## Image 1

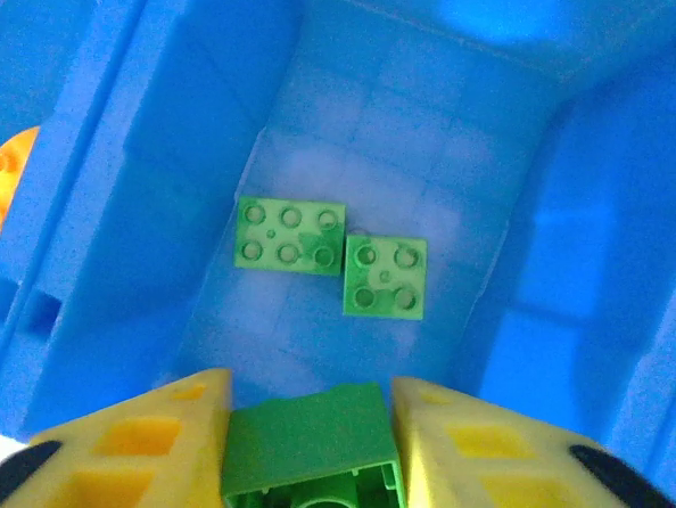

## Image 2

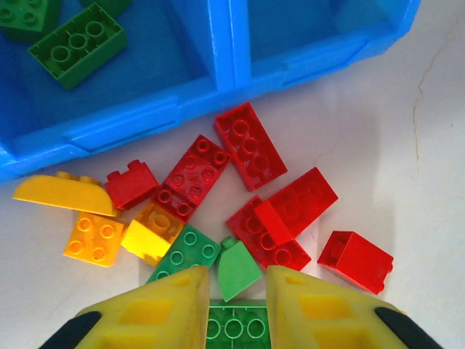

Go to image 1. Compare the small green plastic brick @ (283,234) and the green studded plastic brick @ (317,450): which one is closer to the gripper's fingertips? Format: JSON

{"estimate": "green studded plastic brick"}

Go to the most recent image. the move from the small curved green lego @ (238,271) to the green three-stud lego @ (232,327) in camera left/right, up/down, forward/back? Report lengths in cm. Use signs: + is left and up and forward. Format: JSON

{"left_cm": 0.4, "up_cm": -4.0, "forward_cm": 0.3}

